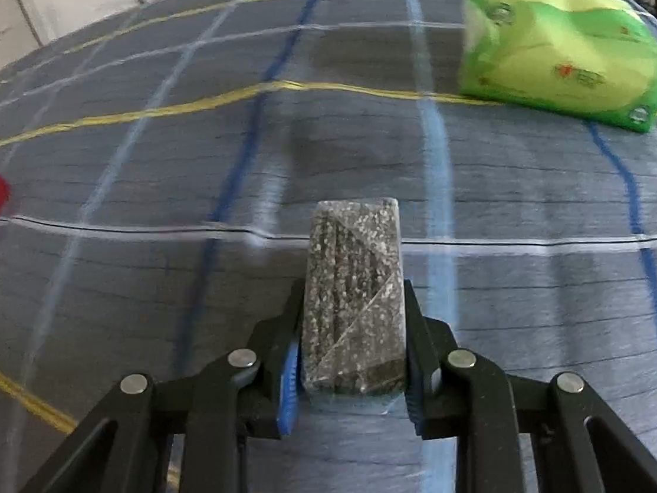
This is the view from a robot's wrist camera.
Compared with the dark speckled snack bar at (354, 293), the green tissue pack at (564, 57) is, in distance from the camera, farther.
Along the image's vertical axis, the green tissue pack at (564, 57) is displaced from the dark speckled snack bar at (354, 293) in this direction: up.
In the image, the green tissue pack at (564, 57) is, relative to the dark speckled snack bar at (354, 293), on the right.
